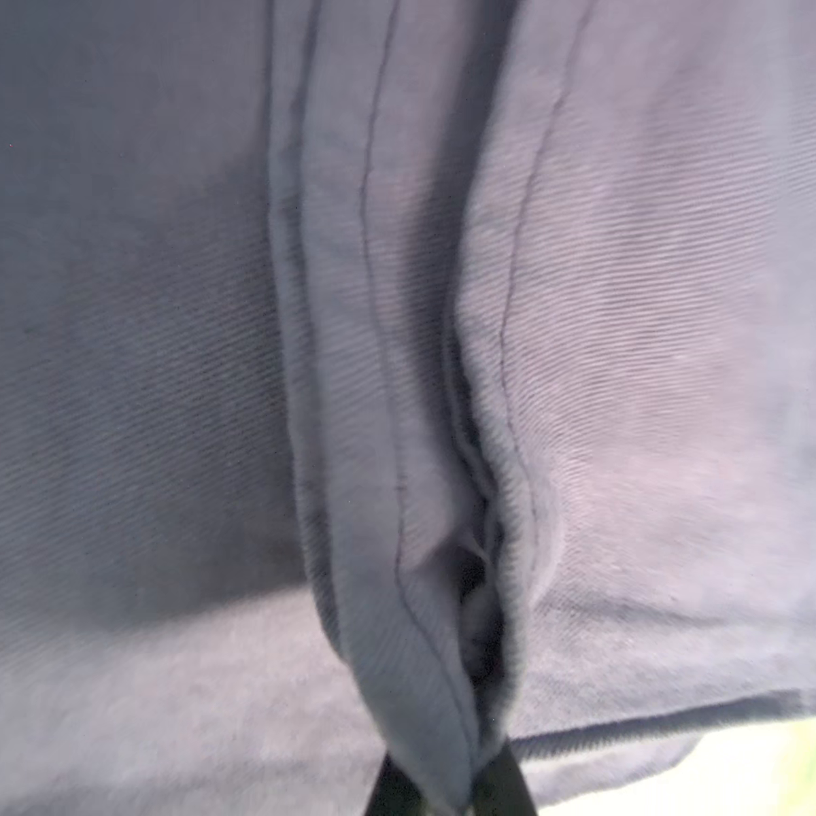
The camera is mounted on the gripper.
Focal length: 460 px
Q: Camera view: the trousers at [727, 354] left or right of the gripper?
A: Right
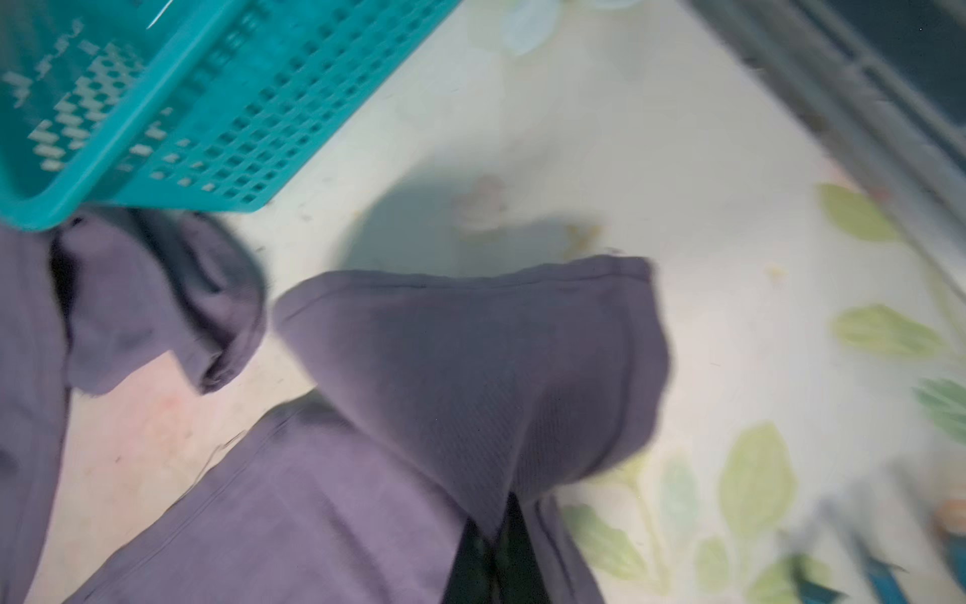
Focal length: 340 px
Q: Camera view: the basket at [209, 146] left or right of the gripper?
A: Left
